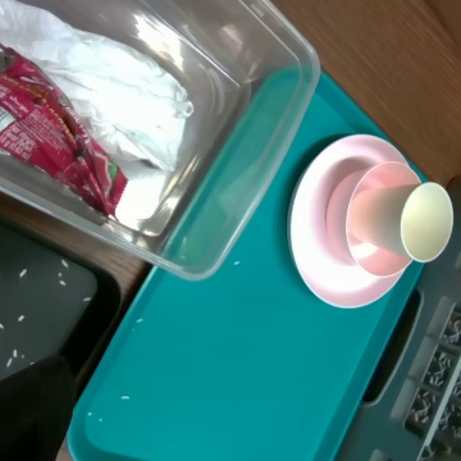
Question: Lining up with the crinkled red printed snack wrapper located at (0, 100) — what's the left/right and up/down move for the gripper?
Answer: About 0.160 metres to the left and 0.035 metres up.

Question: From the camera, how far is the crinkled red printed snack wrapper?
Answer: Roughly 0.241 metres from the viewpoint.

